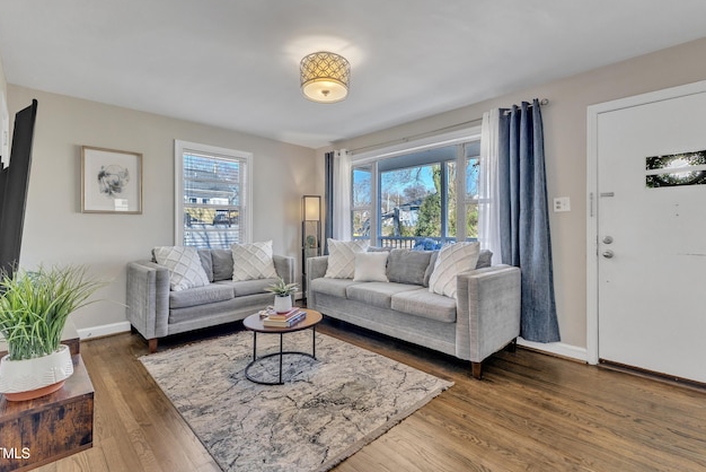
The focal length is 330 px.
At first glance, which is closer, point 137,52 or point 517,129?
point 137,52

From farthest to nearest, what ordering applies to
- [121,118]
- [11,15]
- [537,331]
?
1. [121,118]
2. [537,331]
3. [11,15]

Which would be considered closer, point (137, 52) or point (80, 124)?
point (137, 52)

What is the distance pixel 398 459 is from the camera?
5.35ft

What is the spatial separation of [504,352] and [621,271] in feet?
3.74

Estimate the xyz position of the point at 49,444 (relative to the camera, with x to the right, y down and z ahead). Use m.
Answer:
(-0.80, 0.55, 0.89)

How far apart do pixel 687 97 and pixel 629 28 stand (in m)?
0.69

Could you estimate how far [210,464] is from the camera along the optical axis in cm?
159

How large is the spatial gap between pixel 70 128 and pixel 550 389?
4.71 m

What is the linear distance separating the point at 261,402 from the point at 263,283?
6.10ft

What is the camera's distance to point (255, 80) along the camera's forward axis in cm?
290

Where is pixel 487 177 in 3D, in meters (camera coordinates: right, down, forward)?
(1.35, -0.58, 3.35)

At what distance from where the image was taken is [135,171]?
363 cm

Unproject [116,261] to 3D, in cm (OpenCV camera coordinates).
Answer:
(-248, 26, 352)

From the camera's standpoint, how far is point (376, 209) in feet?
15.2

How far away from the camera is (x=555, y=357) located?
2.90 metres

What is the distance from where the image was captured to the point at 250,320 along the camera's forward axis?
260cm

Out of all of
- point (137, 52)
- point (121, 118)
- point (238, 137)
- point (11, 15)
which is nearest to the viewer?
point (11, 15)

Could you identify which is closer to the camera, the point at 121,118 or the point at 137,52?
the point at 137,52

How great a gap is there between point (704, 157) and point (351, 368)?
291cm

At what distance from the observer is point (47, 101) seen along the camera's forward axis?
3.13 metres

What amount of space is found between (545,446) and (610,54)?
2713 mm

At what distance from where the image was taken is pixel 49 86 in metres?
3.03
